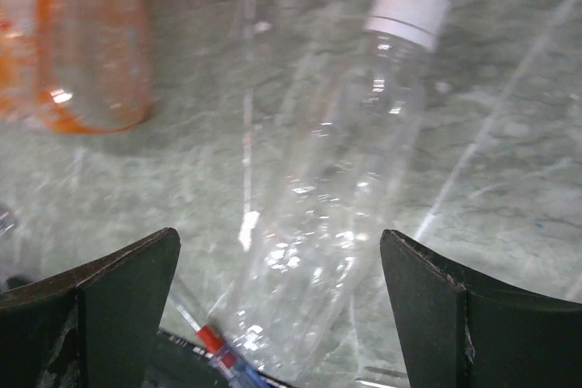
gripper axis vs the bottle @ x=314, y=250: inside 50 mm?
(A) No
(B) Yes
A

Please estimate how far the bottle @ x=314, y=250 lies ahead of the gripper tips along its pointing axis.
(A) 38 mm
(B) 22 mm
A

